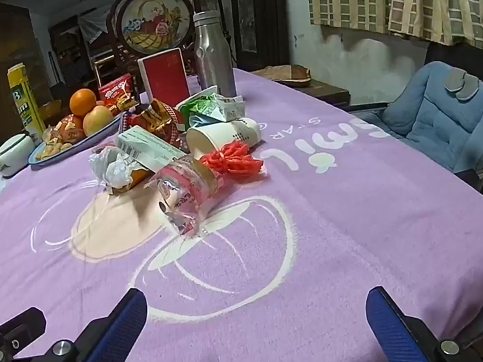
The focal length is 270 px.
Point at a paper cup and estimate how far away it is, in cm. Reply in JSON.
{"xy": [205, 139], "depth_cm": 32.8}
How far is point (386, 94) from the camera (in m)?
1.113
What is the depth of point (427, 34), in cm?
63.2
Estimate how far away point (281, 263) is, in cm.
21.3
